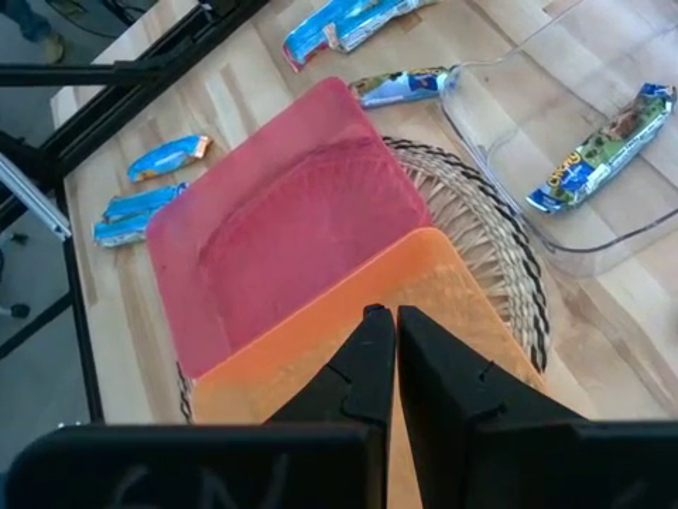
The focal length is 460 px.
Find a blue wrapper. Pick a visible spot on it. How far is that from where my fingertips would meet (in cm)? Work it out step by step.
Where the fingertips would meet: at (403, 330), depth ~ 10.9 cm
Blue wrapper: at (610, 147), depth ~ 35.0 cm
Ahead = object depth - fingertip depth = 35.0 - 10.9 = 24.1 cm
Right of the fingertips ~ 18.3 cm
Down from the fingertips ~ -9.8 cm
Total distance = sqrt(ahead**2 + right**2 + down**2) = sqrt(24.1**2 + 18.3**2 + (-9.8)**2) = 31.8 cm
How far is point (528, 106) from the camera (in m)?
0.415
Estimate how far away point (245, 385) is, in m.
0.424
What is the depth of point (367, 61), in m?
0.511
